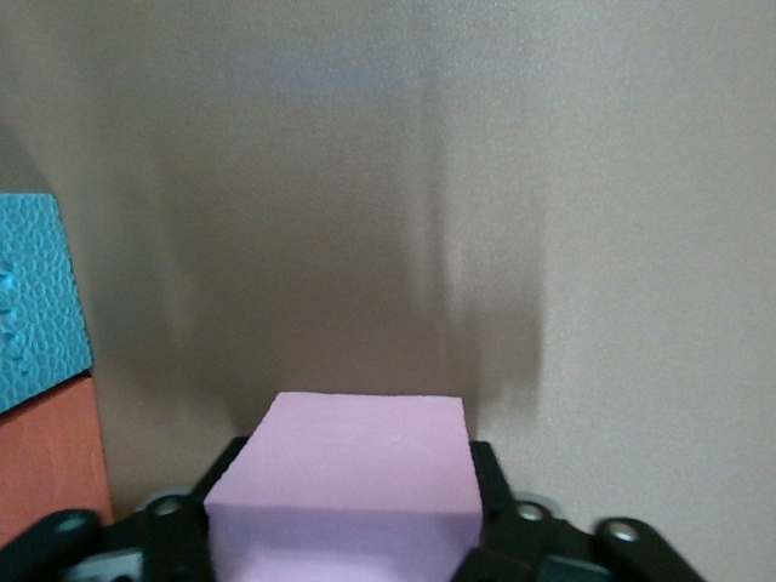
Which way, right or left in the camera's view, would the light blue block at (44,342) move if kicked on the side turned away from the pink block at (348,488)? Right.
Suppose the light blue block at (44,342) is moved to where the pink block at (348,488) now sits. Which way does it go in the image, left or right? Right.
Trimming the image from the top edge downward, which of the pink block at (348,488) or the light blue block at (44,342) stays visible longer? The pink block.
